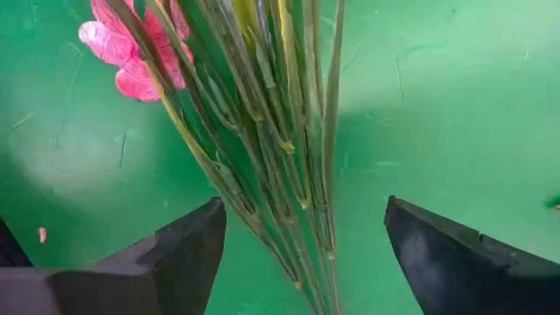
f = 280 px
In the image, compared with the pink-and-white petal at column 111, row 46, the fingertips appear lower.
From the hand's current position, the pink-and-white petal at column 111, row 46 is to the left.
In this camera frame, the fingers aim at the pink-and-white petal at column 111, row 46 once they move up.
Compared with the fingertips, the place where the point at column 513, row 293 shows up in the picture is lower.
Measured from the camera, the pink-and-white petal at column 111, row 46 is 10 centimeters away.
